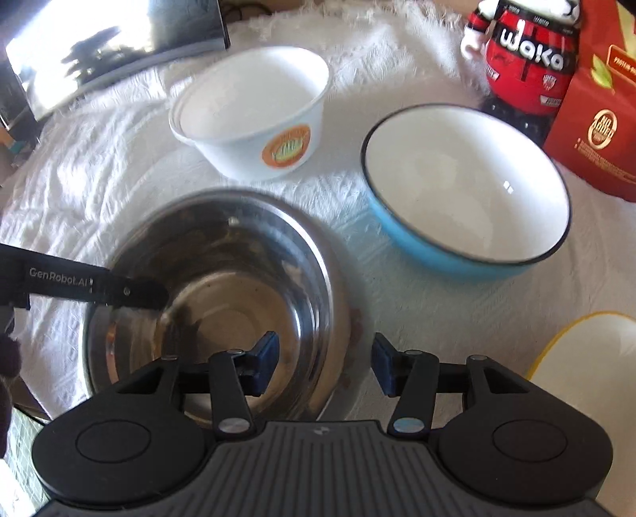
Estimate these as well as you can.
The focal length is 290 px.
Question: Can you tell how far point (409, 286) is from the camera, in m?
Answer: 0.201

Question: Can you tell how far point (493, 306) is from the camera, in m?
Answer: 0.185

Question: Can you tell how far point (171, 307) is from the camera, in m?
Answer: 0.166

Question: Can you tell how far point (545, 311) is from the camera, in m?
Answer: 0.175

Question: Can you tell how far point (394, 282) is from the camera, in m?
Answer: 0.204

Question: Can you tell how far point (500, 228) is from the camera, in m?
Answer: 0.212

Question: What is the distance between the camera and point (449, 431), in m?
Answer: 0.052

Question: What is the direct line distance between point (545, 311) and point (394, 282), in m?
Answer: 0.123

